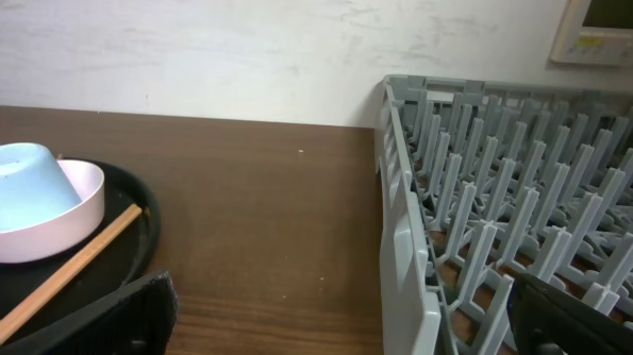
Prompt: From the gripper, is the light-blue cup toward the left or right edge of the image?
Response: Left.

Prompt: As pictured, is the bowl at (34,242) to the right or the left of the gripper fingers?
Response: Left.

